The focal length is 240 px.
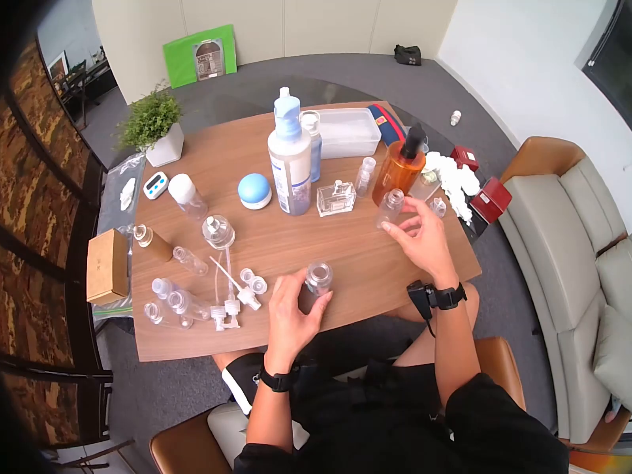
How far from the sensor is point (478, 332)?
1.000 m

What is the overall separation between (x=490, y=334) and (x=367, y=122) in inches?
47.24

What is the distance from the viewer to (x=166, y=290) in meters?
0.334

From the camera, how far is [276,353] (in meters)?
0.338

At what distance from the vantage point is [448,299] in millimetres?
340

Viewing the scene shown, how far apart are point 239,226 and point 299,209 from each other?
0.126 m

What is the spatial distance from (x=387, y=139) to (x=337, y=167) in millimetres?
139

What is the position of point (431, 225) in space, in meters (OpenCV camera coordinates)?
(0.185, -0.019, 0.361)

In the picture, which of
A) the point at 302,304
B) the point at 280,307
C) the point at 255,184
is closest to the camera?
the point at 280,307

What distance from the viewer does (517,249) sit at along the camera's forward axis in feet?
3.100

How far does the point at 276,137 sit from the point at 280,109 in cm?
5.8

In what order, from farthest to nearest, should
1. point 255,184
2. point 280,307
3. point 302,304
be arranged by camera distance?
1. point 255,184
2. point 302,304
3. point 280,307

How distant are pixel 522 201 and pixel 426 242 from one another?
93.7 centimetres

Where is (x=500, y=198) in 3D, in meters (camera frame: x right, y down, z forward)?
(0.441, -0.096, 0.458)

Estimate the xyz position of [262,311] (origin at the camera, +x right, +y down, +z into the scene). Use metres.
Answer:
(-0.095, 0.128, 0.402)

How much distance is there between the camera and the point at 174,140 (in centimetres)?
53.4

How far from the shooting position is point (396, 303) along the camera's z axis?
16.22 inches

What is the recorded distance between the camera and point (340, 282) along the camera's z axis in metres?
0.425

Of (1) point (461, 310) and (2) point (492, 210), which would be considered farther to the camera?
(2) point (492, 210)

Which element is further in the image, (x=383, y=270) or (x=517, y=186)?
(x=517, y=186)

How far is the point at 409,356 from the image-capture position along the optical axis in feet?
1.782

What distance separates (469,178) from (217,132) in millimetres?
700

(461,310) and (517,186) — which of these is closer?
(461,310)
